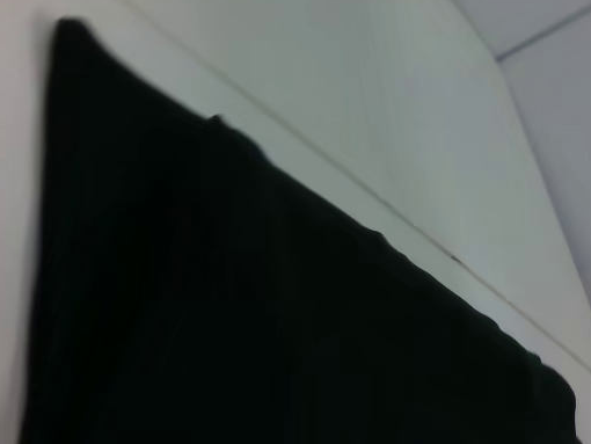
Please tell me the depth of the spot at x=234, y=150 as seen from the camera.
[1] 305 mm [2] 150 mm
[1]
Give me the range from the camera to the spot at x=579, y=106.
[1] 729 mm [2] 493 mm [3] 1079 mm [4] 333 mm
[3]
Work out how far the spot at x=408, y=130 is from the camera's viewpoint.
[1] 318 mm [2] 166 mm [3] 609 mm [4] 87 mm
[3]
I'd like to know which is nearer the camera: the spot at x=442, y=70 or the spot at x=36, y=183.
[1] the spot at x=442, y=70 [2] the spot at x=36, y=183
[2]
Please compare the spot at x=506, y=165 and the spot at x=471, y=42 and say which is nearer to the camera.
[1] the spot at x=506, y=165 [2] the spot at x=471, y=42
[1]
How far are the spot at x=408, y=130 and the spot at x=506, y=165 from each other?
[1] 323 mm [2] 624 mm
[1]
